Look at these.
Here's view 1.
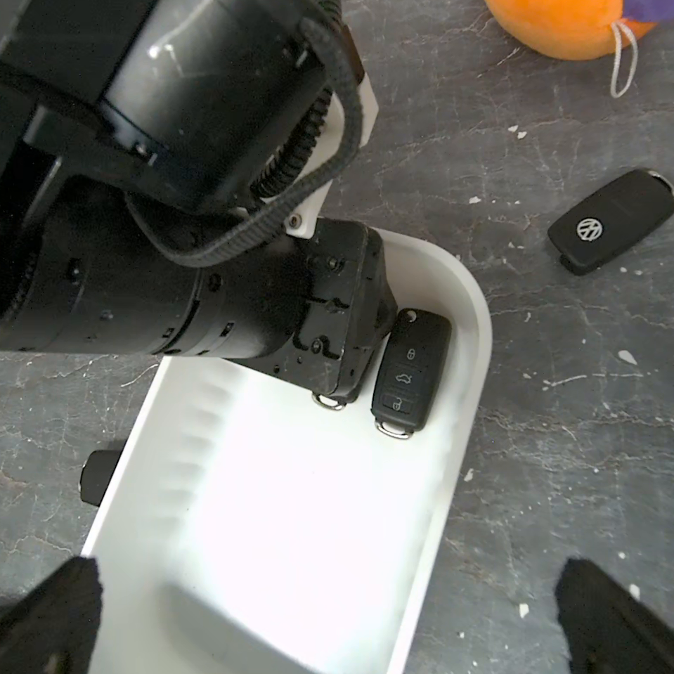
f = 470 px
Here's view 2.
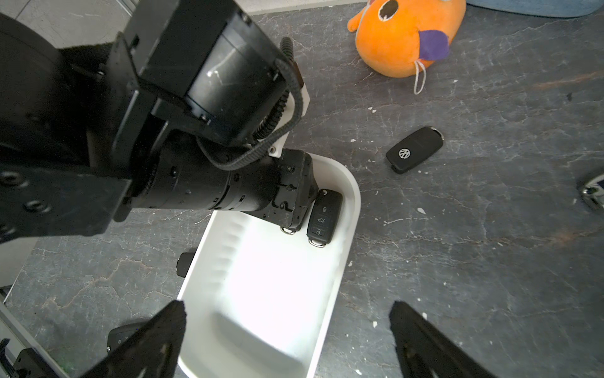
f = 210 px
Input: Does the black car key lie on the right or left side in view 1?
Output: right
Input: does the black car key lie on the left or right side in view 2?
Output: right
